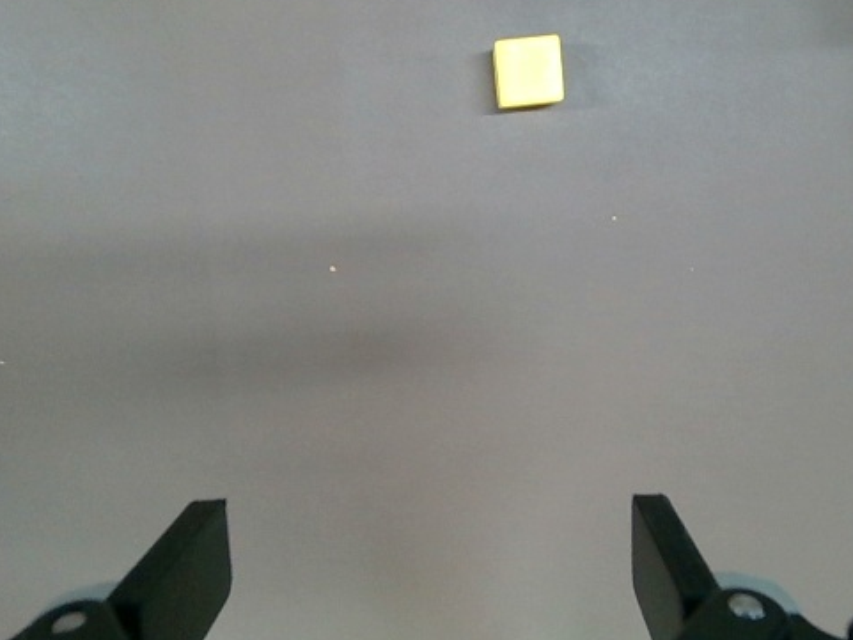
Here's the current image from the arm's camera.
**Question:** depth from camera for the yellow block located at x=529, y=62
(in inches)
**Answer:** 20.4 inches.

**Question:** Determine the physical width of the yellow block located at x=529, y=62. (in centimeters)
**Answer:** 5.1 centimeters.

